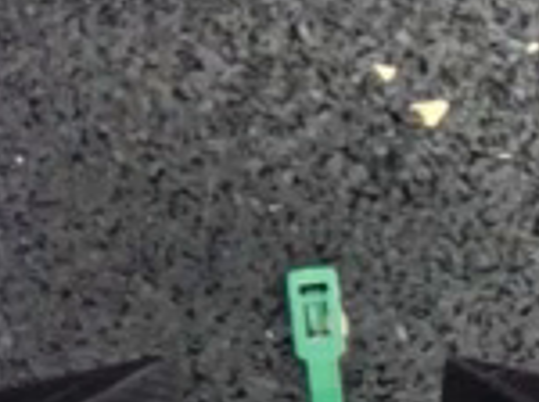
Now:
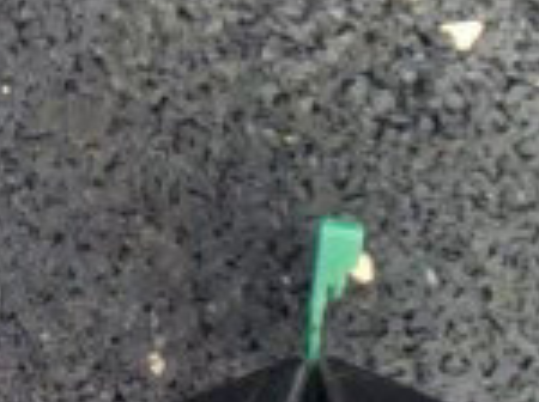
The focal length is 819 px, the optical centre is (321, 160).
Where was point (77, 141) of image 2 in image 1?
[83, 208]
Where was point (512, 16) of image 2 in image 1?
[475, 95]
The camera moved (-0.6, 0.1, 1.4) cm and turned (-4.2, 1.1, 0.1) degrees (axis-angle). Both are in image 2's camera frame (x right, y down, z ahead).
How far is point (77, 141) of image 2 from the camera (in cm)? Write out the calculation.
In image 1: (83, 208)
Lens distortion: too large to triangulate
Depth ≈ 12.2 cm
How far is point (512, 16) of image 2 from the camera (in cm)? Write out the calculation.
In image 1: (475, 95)
Lens distortion: small
Corrected for the turn = (475, 95) rotated by (4.2, -1.1, -0.1) degrees = (460, 34)
Disparity in x = 460 − 512 = -52 px
Pixels from centre = 460 − 321 = 139 px
Depth = (focal length × move right − pixels from centre × move ahead) ÷ disparity = (819 × (-0.6) − 139 × 1.4) ÷ (-52) = (-491.4 − 194.6) ÷ (-52) = -686 ÷ (-52) = 13.2 cm
